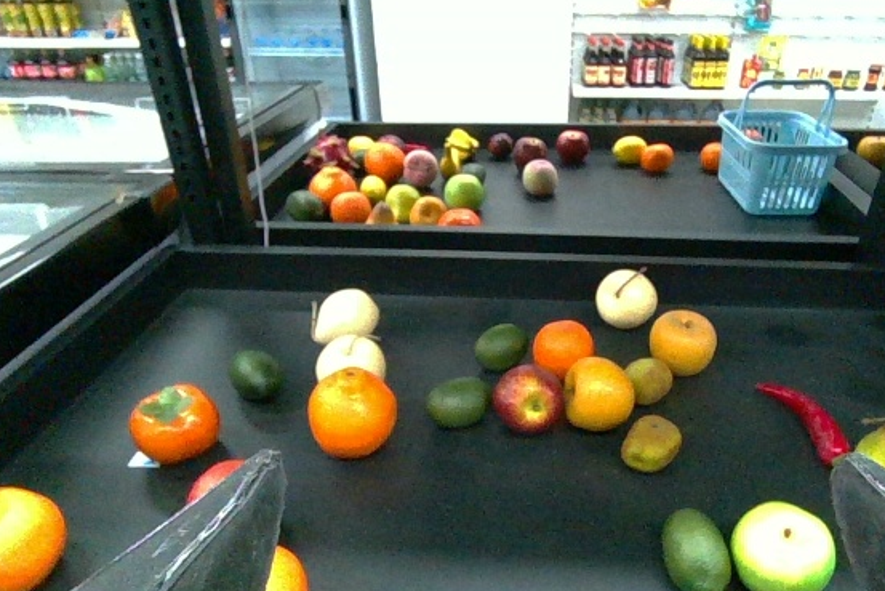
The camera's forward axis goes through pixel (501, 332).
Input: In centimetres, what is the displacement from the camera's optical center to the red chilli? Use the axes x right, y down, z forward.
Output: [36.0, 10.4, 73.4]
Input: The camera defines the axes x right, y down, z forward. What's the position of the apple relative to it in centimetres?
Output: [3.1, 7.6, 72.4]
